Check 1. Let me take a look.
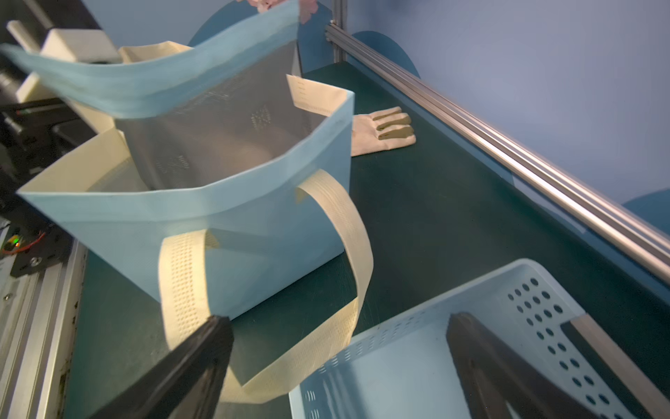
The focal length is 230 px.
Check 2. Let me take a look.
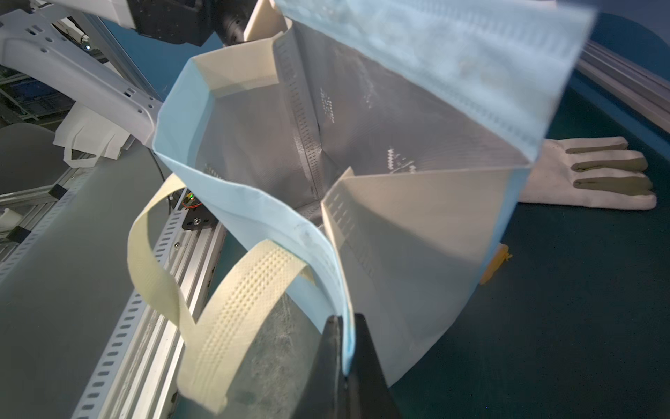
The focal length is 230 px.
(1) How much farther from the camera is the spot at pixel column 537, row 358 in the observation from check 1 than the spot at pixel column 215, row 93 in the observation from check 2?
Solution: 8.6cm.
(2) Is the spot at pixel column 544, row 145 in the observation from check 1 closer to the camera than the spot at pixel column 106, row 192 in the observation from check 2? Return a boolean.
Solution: True
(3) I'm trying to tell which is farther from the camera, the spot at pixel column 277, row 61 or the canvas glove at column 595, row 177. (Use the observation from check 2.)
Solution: The canvas glove at column 595, row 177.
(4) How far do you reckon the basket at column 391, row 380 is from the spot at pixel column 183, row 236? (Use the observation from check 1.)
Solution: 27.3cm.
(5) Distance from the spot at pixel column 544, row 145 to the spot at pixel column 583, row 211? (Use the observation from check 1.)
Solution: 11.4cm.
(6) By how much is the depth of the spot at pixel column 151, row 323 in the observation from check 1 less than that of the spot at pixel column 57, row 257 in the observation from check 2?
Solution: 16.8cm.
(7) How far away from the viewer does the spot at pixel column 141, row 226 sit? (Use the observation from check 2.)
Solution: 16.8cm.
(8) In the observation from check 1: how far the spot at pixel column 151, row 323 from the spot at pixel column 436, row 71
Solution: 67.4cm.
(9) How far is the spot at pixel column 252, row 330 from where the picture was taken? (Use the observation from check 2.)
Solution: 10.3cm.
